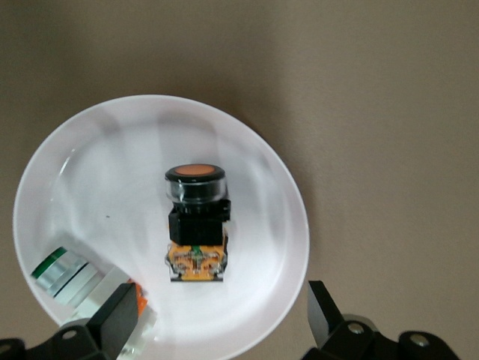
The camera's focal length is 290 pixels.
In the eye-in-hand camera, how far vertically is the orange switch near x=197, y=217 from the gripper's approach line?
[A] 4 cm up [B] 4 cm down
A
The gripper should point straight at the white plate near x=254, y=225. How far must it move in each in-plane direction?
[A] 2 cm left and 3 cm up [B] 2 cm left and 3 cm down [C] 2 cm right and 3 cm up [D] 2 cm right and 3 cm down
C
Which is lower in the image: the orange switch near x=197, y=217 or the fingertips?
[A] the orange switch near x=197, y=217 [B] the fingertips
B
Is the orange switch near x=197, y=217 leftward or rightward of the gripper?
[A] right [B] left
B
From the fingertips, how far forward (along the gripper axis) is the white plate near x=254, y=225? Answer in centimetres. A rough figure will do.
3 cm
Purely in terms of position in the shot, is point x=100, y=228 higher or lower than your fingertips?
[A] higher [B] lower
A
